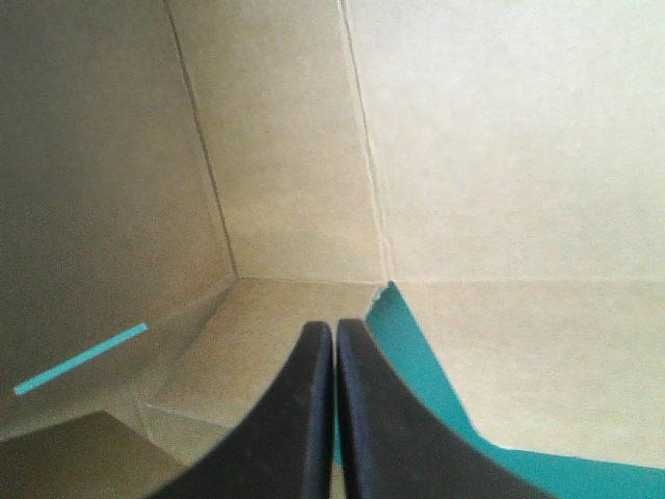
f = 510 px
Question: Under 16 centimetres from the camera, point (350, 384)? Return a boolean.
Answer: True

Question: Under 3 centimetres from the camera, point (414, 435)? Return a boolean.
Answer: False

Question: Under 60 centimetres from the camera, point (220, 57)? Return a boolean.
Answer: True

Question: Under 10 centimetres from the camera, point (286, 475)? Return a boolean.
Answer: True

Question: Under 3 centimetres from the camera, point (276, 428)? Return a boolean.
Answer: False

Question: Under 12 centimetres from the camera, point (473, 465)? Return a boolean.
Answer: True

